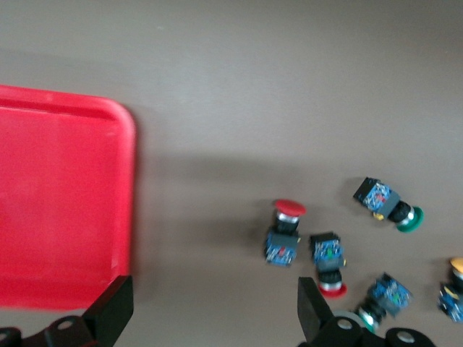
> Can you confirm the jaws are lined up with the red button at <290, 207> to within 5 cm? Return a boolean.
False
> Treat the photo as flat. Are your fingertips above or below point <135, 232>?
Below
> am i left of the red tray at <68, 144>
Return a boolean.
False
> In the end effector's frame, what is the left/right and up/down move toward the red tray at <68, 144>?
Left by 0.193 m; up by 0.086 m
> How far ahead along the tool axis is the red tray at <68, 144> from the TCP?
0.185 m
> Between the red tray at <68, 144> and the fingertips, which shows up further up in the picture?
The red tray at <68, 144>
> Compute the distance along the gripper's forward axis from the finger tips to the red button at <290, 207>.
0.178 m
